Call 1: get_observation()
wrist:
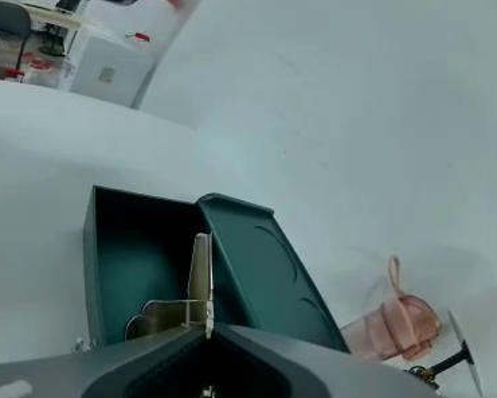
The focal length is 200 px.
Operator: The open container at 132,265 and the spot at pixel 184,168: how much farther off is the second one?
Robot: Roughly 0.222 metres
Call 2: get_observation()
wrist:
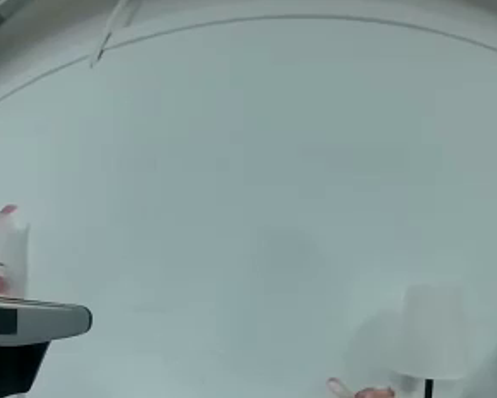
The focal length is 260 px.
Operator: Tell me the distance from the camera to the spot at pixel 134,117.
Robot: Roughly 0.920 metres
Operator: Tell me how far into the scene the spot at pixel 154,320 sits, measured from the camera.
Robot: Roughly 0.607 metres
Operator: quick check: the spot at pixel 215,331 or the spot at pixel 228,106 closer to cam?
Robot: The spot at pixel 215,331
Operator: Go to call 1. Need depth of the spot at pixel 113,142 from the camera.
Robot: Roughly 0.293 metres
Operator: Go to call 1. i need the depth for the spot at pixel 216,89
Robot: Roughly 0.587 metres
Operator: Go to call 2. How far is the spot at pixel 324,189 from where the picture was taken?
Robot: Roughly 0.682 metres
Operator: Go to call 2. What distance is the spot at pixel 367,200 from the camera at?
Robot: Roughly 0.651 metres
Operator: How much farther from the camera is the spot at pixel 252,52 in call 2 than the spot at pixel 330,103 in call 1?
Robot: 0.521 metres
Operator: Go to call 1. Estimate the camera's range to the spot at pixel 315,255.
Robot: Roughly 0.437 metres
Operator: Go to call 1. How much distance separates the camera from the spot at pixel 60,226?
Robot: Roughly 0.147 metres
